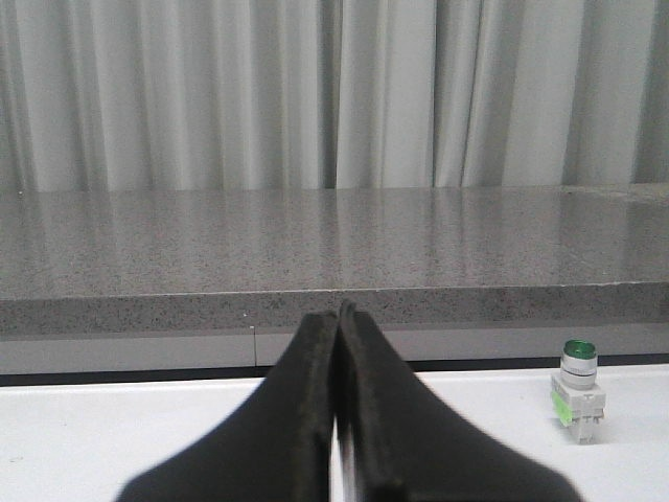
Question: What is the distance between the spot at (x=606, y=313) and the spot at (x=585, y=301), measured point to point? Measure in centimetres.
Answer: Best guess: 2.8 cm.

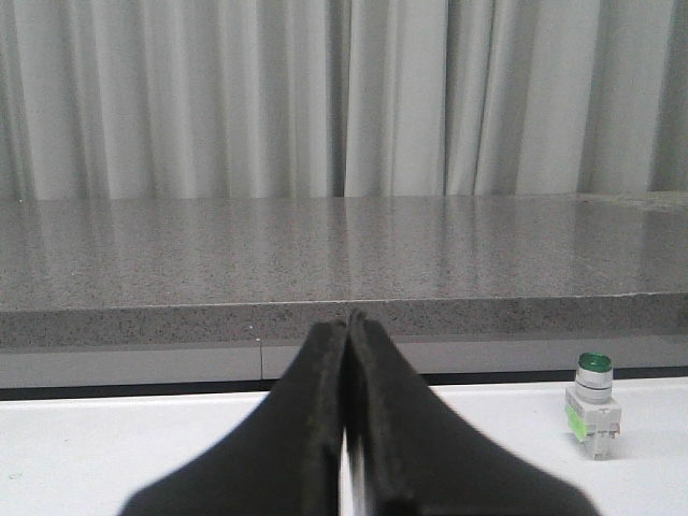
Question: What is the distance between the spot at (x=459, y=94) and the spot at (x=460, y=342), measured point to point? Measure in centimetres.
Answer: Best guess: 71.0 cm.

